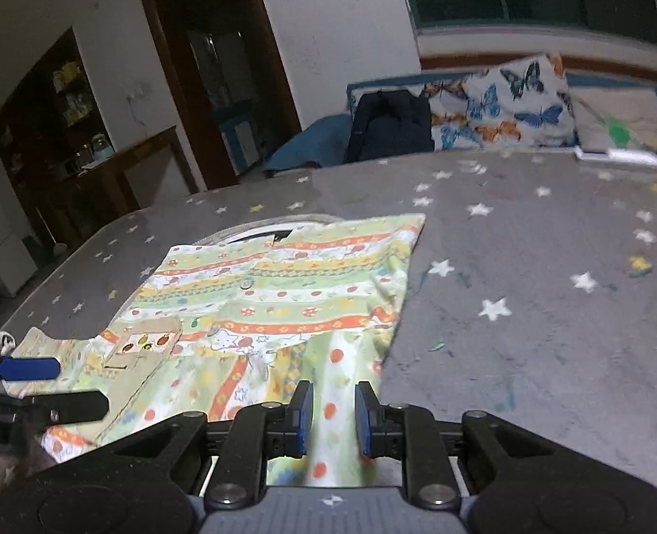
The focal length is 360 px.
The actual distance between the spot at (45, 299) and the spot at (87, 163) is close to 218.7 centimeters.
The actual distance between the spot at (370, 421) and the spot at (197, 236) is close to 47.0 centimeters.
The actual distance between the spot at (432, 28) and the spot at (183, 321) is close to 240.7 centimeters.
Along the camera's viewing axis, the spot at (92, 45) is 196.4 centimeters out.
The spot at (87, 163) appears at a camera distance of 210.9 centimeters.
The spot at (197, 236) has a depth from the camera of 50.6 centimeters.
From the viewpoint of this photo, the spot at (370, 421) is 9.4 centimeters away.
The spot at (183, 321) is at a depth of 32.7 centimeters.
